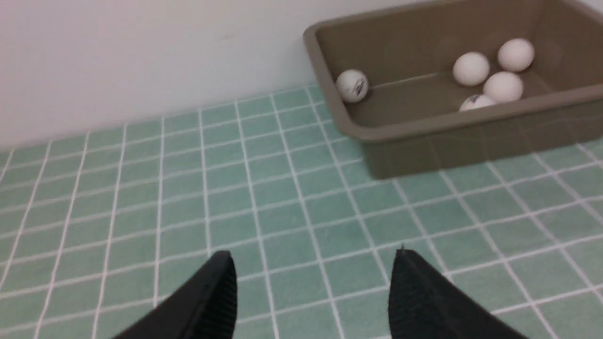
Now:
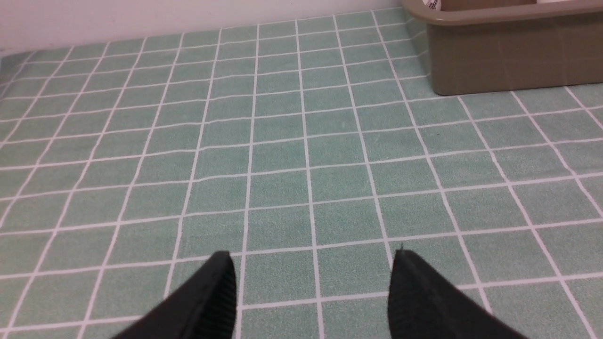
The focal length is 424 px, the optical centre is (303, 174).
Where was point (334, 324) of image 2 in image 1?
hidden
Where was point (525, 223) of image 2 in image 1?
out of view
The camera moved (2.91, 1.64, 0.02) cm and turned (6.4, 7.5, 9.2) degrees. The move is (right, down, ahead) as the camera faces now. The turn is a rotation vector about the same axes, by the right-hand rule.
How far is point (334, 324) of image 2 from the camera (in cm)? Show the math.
In image 1: hidden, so can't triangulate
Estimated depth ≈ 24.1 cm
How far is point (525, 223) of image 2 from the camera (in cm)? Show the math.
In image 1: out of view, so can't triangulate
Estimated depth ≈ 27.9 cm
